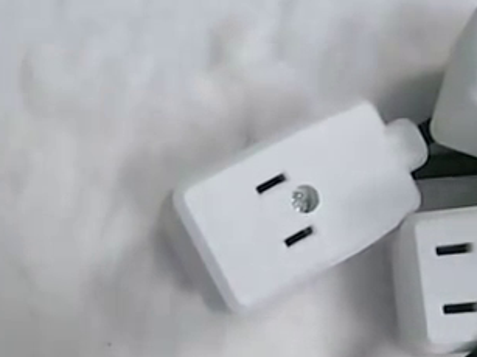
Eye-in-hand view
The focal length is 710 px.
So how far away from us is the outlet seen at (300, 224) in this picture? Answer: 0.124 m
With the gripper opened to 0.01 m, will the outlet seen at (300, 224) fit between the fingers? Yes or no? Answer: no
